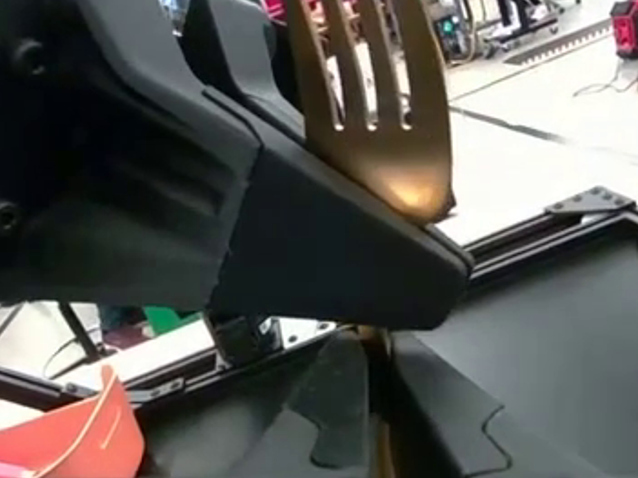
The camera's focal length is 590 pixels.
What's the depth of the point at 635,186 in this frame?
255 centimetres

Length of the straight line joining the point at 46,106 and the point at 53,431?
49 centimetres

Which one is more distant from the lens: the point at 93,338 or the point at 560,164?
the point at 560,164

